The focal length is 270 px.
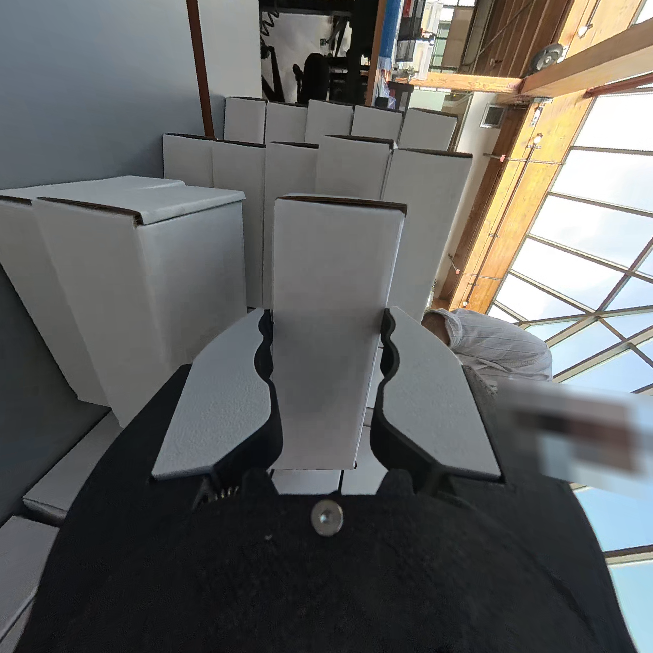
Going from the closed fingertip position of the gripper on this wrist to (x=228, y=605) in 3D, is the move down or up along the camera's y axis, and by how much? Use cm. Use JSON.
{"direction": "down", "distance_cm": 4.8}

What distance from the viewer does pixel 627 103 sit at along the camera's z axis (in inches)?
170.49

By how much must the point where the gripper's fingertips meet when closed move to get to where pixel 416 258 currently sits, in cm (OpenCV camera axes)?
(6.9, -4.4, 6.6)

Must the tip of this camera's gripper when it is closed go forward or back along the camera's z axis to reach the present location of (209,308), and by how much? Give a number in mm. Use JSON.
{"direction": "forward", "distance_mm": 44}

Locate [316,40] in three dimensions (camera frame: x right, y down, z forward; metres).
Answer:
(-0.097, -2.854, 2.735)

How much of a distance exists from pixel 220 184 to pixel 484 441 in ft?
0.93

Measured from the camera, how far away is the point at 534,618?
1.54 inches

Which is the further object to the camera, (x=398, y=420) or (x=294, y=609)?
(x=398, y=420)

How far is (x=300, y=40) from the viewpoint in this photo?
2354 mm

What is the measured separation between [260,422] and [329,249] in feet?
0.24

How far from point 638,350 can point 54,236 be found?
6.25 m

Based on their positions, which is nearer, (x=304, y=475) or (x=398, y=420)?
(x=398, y=420)

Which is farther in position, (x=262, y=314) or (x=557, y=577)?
(x=262, y=314)

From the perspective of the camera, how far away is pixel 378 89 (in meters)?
1.36

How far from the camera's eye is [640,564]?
2963 millimetres

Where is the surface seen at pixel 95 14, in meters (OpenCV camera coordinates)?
(-0.156, -0.210, 0.184)

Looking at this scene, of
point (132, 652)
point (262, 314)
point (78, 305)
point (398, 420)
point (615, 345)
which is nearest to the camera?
point (132, 652)

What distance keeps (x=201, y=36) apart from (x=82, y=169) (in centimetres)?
21.2

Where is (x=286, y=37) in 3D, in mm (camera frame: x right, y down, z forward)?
(-305, -2221, 2106)

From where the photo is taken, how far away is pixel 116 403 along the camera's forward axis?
0.18 meters

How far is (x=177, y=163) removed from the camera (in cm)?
25.9

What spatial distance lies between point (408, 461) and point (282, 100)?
224.0 centimetres

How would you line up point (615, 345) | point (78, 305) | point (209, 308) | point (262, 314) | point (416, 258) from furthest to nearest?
1. point (615, 345)
2. point (416, 258)
3. point (209, 308)
4. point (78, 305)
5. point (262, 314)

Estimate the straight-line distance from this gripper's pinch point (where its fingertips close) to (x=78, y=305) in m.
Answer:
0.13

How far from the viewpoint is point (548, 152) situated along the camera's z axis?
488.5cm

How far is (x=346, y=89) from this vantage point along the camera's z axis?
134.1 cm

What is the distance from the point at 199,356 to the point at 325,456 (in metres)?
0.11
